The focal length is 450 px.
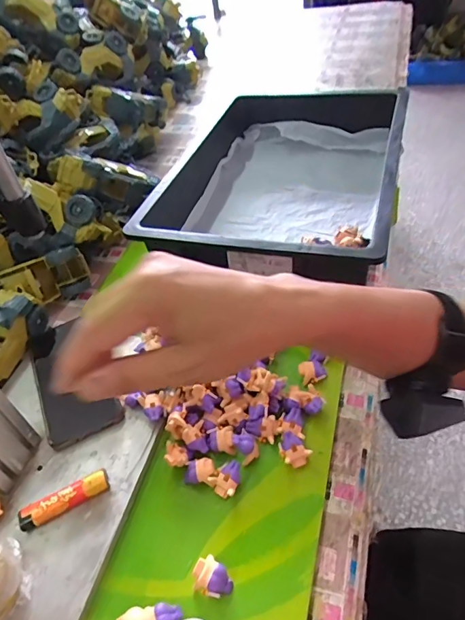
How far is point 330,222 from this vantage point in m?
0.646

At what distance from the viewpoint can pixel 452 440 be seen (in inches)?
43.94

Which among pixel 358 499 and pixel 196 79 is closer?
pixel 358 499

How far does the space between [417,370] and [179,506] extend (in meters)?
0.237

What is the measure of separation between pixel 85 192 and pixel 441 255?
47.22 inches

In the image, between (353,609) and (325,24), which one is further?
(325,24)

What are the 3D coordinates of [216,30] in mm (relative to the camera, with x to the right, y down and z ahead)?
(-46, -810, 1302)

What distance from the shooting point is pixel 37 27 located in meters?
0.783

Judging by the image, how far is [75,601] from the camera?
35.0cm

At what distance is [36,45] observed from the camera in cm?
82.7

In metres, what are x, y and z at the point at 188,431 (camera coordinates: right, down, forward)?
(-0.042, 0.117, 0.431)

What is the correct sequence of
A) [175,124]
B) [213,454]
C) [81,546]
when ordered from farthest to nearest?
[175,124] > [213,454] > [81,546]

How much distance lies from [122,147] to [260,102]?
247 mm

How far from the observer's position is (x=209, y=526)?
390mm

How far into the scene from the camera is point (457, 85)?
1607 mm

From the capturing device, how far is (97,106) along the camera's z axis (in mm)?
769

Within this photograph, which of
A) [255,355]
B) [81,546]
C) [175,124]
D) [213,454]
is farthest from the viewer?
[175,124]

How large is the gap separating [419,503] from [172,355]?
39.59 inches

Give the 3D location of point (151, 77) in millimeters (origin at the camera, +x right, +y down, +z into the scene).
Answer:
(-171, -489, 942)

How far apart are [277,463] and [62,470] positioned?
20.7cm

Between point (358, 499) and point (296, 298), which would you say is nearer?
point (296, 298)

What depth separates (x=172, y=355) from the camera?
0.788 feet

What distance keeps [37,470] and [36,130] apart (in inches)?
19.59
